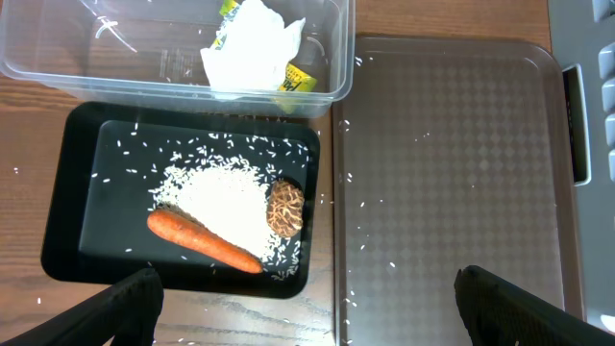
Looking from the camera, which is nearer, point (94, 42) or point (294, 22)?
point (294, 22)

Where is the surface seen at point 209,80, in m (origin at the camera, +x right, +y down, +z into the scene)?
(-0.110, -0.103, 0.344)

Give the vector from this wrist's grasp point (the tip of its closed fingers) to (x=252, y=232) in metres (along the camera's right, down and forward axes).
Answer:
(-0.065, 0.034, 0.265)

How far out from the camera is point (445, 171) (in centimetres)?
38.7

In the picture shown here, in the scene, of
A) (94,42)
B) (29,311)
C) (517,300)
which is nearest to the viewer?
(517,300)

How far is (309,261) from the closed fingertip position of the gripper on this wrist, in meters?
0.278

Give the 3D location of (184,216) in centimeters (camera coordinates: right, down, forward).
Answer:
(-14.4, 5.0, 35.7)

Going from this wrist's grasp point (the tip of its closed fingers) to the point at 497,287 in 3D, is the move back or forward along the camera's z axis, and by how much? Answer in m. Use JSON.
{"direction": "back", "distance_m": 0.018}

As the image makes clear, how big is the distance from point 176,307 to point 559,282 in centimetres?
46.0

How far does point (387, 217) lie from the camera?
14.78 inches

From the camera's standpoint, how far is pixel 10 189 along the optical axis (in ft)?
1.159

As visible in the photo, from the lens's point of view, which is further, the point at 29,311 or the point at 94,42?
the point at 94,42

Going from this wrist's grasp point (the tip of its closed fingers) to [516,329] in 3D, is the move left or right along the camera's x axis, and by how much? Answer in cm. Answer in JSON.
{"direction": "right", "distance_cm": 4.8}

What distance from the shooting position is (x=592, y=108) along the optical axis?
0.365 m

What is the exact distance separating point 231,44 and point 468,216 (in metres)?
0.342

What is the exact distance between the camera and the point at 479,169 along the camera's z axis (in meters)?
0.390

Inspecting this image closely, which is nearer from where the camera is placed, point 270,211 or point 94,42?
point 270,211

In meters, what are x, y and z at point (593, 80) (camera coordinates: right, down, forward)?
(0.335, -0.110, 0.365)

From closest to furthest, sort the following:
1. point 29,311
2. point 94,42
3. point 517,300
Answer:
point 517,300 → point 29,311 → point 94,42

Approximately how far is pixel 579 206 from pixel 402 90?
0.846 ft

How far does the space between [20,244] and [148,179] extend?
0.513 feet

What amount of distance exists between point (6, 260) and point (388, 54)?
509mm

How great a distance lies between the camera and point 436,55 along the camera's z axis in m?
0.404

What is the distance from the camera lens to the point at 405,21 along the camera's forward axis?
409 mm

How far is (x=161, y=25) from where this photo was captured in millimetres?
385

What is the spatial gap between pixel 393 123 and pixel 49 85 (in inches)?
14.32

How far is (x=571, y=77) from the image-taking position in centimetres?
39.1
